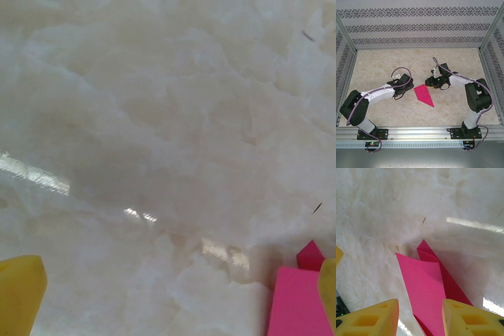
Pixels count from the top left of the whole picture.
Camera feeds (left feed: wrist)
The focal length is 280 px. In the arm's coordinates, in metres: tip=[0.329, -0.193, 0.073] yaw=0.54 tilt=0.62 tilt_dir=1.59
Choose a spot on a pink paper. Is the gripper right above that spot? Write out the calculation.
Pink paper: at (298, 302)
Spot straight below the gripper: (144, 239)
Offset right in the picture ≈ 0.086 m
Offset up in the picture ≈ -0.038 m
Picture right, in the arm's axes = (cos(yaw), sin(yaw)) = (cos(0.54), sin(0.54)) = (0.858, 0.514)
Picture up, in the arm's axes = (-sin(yaw), cos(yaw)) = (-0.514, 0.858)
Move = offset right × picture right + offset up × picture up = 0.086 × (0.858, 0.514) + (-0.038) × (-0.514, 0.858) = (0.093, 0.012) m
Goal = tip + move = (0.329, -0.193) + (0.093, 0.012) = (0.422, -0.181) m
Length of the move = √(0.093² + 0.012²) = 0.094 m
Lined up (within 0.02 m)? 0.094 ≥ 0.02, so no
